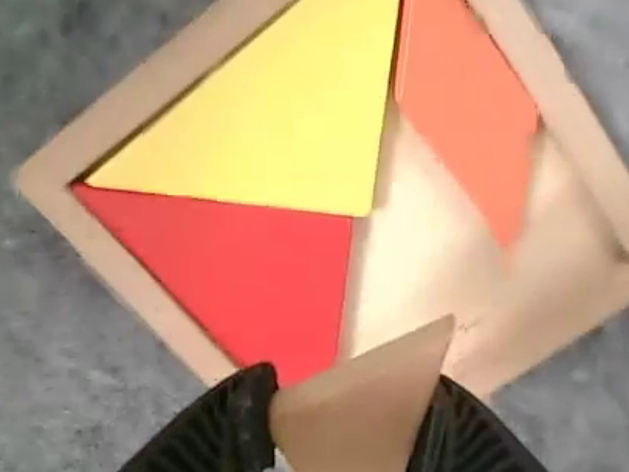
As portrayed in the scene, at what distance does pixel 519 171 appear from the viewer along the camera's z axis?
0.557 ft

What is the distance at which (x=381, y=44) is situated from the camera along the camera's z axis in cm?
16.2

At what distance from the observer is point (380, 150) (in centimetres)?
17.7

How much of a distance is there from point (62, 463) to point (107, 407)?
2.4cm

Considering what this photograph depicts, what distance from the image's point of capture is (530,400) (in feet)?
0.653

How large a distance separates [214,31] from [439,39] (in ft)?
0.168

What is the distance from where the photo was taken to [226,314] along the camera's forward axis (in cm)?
18.5

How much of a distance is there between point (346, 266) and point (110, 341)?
0.070m

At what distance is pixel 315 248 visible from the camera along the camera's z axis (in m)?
0.178

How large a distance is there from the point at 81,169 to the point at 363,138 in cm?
6.8

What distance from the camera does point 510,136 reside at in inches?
6.60

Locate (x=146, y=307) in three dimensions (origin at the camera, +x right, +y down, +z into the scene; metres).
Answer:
(-0.043, 0.019, 0.186)

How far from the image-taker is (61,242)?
0.625 ft

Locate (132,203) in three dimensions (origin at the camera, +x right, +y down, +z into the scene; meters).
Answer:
(-0.044, -0.008, 0.177)

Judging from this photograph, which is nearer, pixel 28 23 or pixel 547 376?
pixel 28 23

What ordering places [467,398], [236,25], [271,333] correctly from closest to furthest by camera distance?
[467,398] → [236,25] → [271,333]

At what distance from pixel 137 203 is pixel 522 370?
0.361ft

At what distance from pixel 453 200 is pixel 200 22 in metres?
0.075

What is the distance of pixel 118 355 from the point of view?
7.87 inches

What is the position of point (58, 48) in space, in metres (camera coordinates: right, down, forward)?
(-0.060, -0.044, 0.176)

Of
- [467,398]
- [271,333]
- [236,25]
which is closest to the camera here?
[467,398]

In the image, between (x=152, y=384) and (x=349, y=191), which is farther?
(x=152, y=384)

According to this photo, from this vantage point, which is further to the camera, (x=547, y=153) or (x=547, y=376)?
(x=547, y=376)
